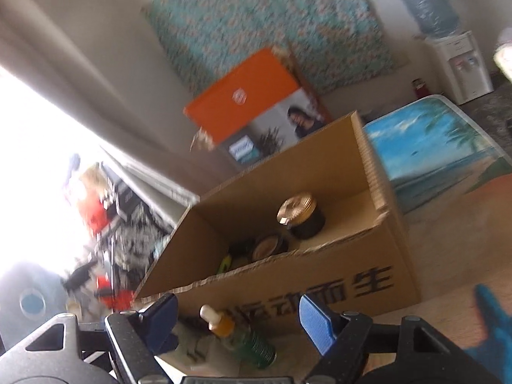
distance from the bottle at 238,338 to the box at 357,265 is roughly 13.4 centimetres
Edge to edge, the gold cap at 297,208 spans 6.1 centimetres.
